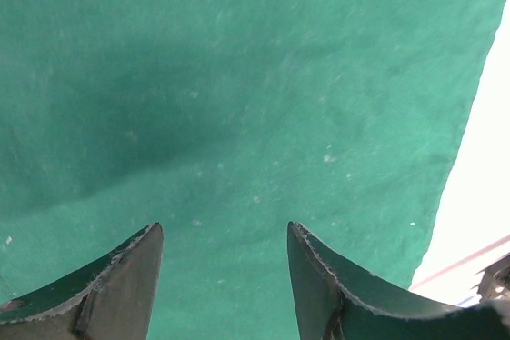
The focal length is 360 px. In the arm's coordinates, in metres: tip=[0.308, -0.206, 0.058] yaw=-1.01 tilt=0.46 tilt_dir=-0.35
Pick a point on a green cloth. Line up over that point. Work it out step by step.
Green cloth: pixel (219, 94)
Spot straight below the gripper: (197, 173)
Error right in the image ≈ 0.013 m
Error up in the image ≈ 0.041 m
Image right, in the arm's axes = (cos(yaw), sin(yaw)) = (cos(-1.01), sin(-1.01)) = (0.532, -0.847)
Image up, in the arm's axes = (-sin(yaw), cos(yaw)) = (0.847, 0.532)
Move = error right × image right + error up × image up = 0.013 × (0.532, -0.847) + 0.041 × (0.847, 0.532) = (0.042, 0.011) m
Target = tip + move = (0.308, -0.206) + (0.042, 0.011) = (0.350, -0.195) m
Distance to move = √(0.042² + 0.011²) = 0.043 m
Lined up to begin with (within 0.02 m)? 0.043 ≥ 0.02, so no
